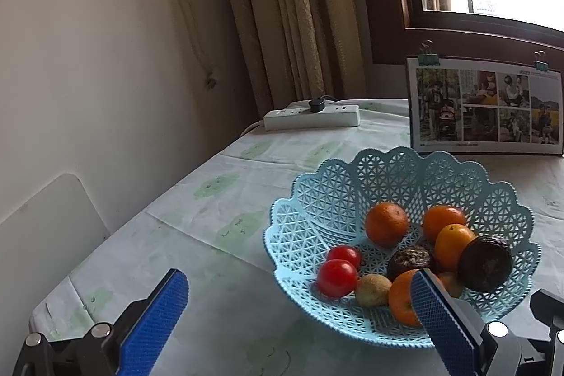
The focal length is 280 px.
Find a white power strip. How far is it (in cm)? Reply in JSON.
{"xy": [312, 116], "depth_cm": 51.1}
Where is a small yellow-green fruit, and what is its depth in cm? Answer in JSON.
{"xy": [373, 290], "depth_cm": 18.0}
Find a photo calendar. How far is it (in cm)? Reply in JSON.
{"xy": [486, 106], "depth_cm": 32.7}
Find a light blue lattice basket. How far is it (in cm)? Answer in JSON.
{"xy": [336, 192], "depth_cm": 27.7}
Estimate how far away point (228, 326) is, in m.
0.20
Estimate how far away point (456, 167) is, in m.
0.25
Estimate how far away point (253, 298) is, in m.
0.22
